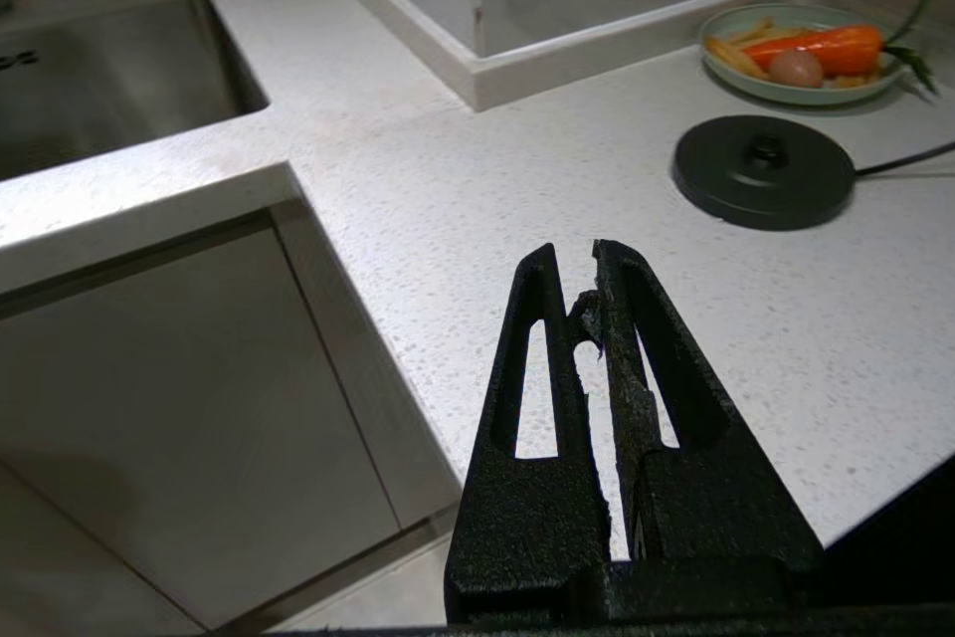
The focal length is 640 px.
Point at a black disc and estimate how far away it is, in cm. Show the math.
Position in the image: (764, 172)
Opposite edges: (674, 163), (852, 183)
Apparent span = √((852 - 674)² + (183 - 163)²) = 179 px
Actual span ≈ 13.8 cm
Distance = focal length × actual span / apparent span = 640 × 13.8 / 179 = 49.3 cm
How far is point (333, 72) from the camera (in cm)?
68.4
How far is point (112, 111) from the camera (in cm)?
91.5
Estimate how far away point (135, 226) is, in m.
0.534
